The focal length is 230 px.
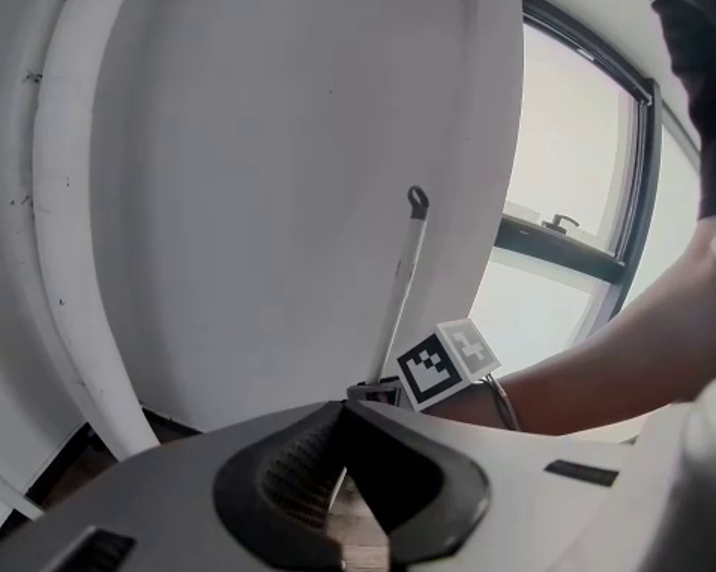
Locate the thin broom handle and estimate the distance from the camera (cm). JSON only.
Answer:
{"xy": [401, 295], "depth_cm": 40.0}

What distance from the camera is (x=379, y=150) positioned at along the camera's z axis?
322 mm

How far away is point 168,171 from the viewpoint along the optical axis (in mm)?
325

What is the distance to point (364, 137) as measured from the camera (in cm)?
31.5

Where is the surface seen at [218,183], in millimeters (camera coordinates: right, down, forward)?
(-246, -184, 339)

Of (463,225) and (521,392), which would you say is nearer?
(521,392)

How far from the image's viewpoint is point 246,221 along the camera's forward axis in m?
0.36

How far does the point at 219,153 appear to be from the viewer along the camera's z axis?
1.048 feet

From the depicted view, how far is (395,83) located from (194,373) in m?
0.78

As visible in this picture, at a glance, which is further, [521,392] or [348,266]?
[348,266]

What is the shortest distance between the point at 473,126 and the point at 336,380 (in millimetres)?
545

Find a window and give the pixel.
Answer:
[572,198]

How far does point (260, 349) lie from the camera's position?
46.3 cm

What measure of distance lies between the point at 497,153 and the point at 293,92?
33.6 cm

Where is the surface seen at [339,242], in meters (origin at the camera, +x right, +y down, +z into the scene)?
(-0.030, -0.074, 0.377)

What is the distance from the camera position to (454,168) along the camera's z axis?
322mm

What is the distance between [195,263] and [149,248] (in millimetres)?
136

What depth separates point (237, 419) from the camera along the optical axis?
0.56 meters

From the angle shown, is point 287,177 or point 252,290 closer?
point 287,177
